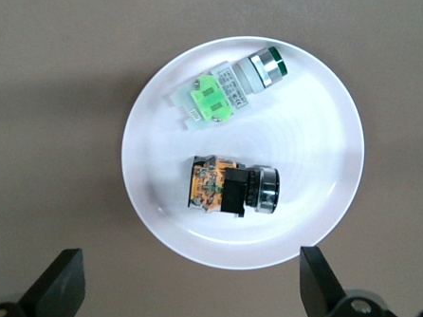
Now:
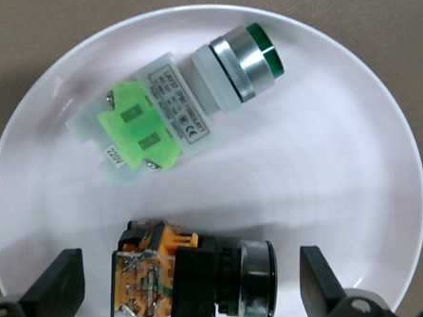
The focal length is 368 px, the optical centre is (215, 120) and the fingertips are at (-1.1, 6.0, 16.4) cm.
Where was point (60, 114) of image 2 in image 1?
[161, 92]
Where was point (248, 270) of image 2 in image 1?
[263, 182]
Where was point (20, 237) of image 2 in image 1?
[134, 162]
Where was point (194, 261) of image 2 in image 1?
[235, 174]
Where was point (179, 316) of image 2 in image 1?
[225, 204]
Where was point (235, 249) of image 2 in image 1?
[257, 171]
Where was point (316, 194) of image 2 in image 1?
[303, 145]
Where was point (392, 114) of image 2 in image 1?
[347, 101]
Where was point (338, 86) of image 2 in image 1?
[317, 82]
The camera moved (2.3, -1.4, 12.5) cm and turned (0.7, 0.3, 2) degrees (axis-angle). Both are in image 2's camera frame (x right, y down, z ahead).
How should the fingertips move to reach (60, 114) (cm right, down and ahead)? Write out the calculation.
Same point in image 1: (161, 92)
Lens distortion: small
Without the rotation = (161, 92) rotated by (-0.7, -0.3, -2) degrees = (158, 98)
Parallax in x = 158 - 60 = 98 px
Pixels from centre = 158 - 215 = -57 px
Depth = (focal length · move right - pixels from centre · move ahead) / parallax = (368 · 2.3 - (-57) · 12.5) / 98 = (846.4 - (-712.5)) / 98 = 1558.9 / 98 = 15.9 cm
Right of the camera = (x - centre x) · depth / focal length = (60 - 215) · 15.9 / 368 = -6.7 cm
Down from the camera = (y - centre y) · depth / focal length = (114 - 120) · 15.9 / 368 = -0.3 cm
From the fingertips = (right, down, depth) - fingertips = (-6.7, -0.3, 15.9) - (-1.1, 6.0, 16.4) = (-5.6, -6.3, -0.5) cm
Is that point where the fingertips would close? no
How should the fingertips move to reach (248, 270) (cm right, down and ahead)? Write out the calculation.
Same point in image 1: (263, 182)
Lens distortion: small
Without the rotation = (263, 182) rotated by (-0.7, -0.3, -2) degrees = (263, 185)
Parallax in y = 185 - 270 = -85 px
Pixels from centre = 185 - 120 = 65 px
Depth = (focal length · move down - pixels from centre · move ahead) / parallax = (368 · (-1.4) - 65 · 12.5) / (-85) = (-515.2 - 812.5) / (-85) = -1327.7 / (-85) = 15.6 cm
Right of the camera = (x - centre x) · depth / focal length = (248 - 215) · 15.6 / 368 = 1.4 cm
Down from the camera = (y - centre y) · depth / focal length = (270 - 120) · 15.6 / 368 = 6.4 cm
From the fingertips = (right, down, depth) - fingertips = (1.4, 6.4, 15.6) - (-1.1, 6.0, 16.4) = (2.5, 0.4, -0.8) cm
Is that point where the fingertips would close? maybe
